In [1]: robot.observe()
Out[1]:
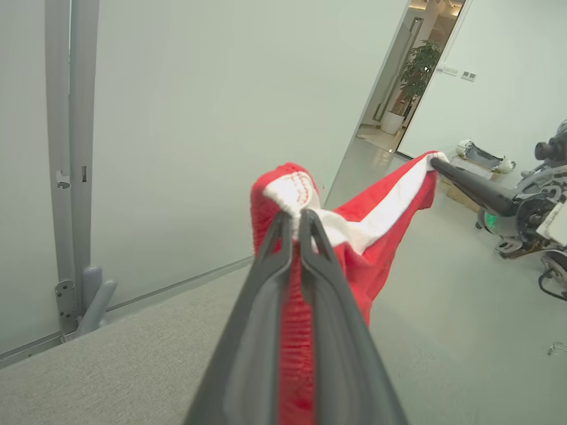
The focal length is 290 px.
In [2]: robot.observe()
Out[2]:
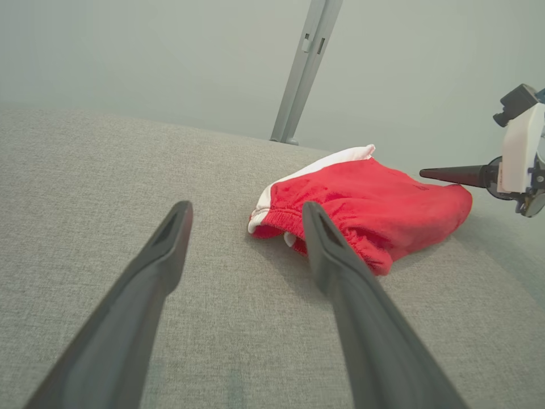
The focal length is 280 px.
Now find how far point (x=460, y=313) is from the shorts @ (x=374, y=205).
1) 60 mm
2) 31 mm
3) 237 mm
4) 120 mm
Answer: 4) 120 mm
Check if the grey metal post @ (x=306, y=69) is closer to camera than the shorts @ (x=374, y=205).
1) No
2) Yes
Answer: 1) No
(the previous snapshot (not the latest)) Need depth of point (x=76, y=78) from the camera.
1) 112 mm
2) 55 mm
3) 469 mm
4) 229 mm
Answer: 3) 469 mm
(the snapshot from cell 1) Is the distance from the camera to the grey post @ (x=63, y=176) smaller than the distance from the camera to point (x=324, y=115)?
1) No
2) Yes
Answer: 2) Yes
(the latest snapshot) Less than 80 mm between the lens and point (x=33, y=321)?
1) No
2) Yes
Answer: 1) No
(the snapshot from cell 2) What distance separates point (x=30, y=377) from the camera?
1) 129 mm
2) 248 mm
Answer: 1) 129 mm
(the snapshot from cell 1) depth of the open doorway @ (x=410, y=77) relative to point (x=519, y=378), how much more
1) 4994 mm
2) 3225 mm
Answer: 2) 3225 mm
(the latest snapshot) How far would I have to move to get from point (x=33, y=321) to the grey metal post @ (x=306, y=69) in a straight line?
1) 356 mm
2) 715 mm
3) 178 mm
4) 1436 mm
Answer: 2) 715 mm
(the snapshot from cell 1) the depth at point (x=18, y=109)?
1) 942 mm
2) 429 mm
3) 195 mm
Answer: 2) 429 mm
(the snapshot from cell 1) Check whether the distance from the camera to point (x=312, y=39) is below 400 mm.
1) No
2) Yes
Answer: 1) No
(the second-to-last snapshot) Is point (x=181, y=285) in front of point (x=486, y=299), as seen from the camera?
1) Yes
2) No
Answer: 1) Yes
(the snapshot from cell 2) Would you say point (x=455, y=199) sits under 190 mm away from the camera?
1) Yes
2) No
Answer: 2) No
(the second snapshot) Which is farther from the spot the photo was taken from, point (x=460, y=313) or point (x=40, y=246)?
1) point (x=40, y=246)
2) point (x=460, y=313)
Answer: 2) point (x=460, y=313)
